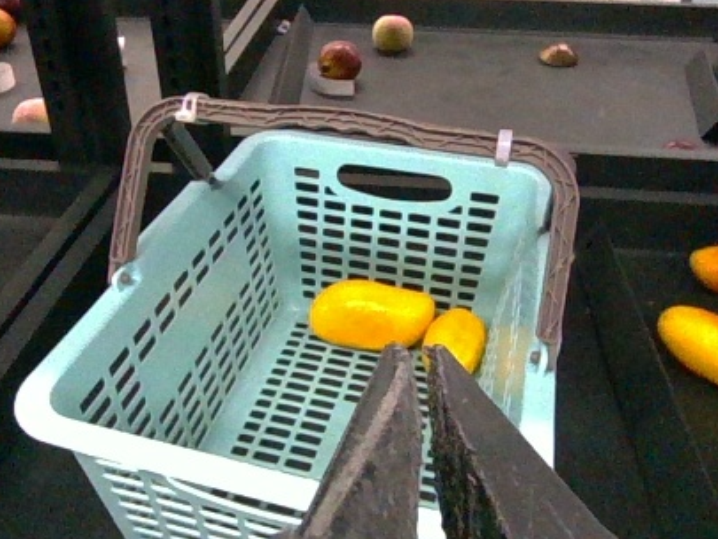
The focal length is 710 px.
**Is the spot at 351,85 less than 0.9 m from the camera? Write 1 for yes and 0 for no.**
0

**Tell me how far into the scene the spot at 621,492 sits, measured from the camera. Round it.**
about 0.60 m

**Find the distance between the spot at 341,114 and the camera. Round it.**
about 0.44 m

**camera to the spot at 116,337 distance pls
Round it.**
about 0.46 m

